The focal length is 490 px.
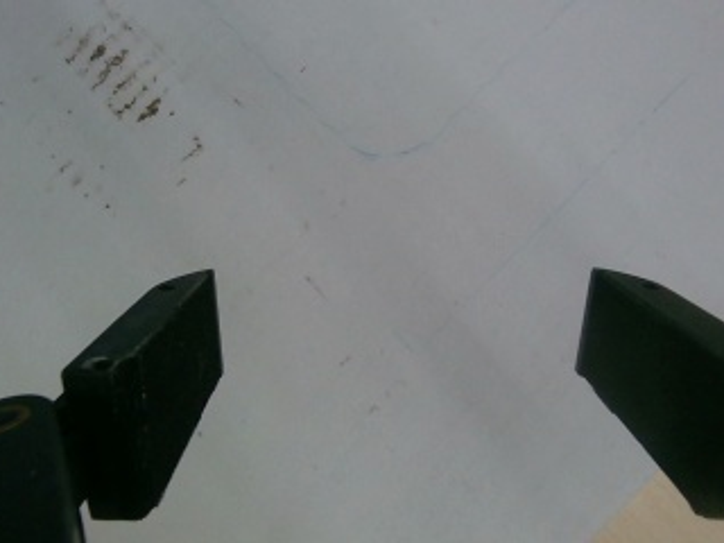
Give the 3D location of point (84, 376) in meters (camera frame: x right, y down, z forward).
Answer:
(-0.038, 0.014, 0.066)

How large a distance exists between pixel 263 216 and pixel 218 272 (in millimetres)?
37

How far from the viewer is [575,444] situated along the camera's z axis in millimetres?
232

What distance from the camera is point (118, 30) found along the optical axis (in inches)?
10.35

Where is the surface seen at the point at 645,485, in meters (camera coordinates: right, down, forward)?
(0.133, 0.101, 0.231)

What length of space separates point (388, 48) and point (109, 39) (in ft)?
0.495

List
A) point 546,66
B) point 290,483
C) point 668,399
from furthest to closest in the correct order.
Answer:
point 546,66 > point 290,483 > point 668,399

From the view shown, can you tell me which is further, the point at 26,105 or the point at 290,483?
the point at 26,105

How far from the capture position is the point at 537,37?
258mm

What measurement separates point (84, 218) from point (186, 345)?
0.204 meters

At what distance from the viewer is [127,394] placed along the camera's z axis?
68 millimetres

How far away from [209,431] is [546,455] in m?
0.162

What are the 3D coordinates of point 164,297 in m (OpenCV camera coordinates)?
(-0.036, 0.005, 0.088)

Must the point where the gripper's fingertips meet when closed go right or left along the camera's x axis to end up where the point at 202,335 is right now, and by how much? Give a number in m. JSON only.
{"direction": "left", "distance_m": 0.037}

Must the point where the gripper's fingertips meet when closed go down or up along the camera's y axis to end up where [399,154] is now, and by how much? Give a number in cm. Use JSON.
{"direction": "up", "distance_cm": 6.8}

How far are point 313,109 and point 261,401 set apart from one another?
0.151 metres

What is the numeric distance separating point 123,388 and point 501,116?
23.3 cm

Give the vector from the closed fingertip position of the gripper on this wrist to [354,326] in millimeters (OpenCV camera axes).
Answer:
(-11, 19, 129)

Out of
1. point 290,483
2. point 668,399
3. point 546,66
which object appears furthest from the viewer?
point 546,66

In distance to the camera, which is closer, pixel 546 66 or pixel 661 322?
pixel 661 322

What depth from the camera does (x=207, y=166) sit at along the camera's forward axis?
0.830 ft

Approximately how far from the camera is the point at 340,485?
9.16 inches

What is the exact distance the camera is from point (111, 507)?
71 millimetres

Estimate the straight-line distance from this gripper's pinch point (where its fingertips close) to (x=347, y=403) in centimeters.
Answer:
13.7

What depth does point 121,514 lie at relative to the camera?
7.1 centimetres

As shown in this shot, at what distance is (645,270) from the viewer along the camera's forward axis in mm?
242

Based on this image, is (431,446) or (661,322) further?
(431,446)
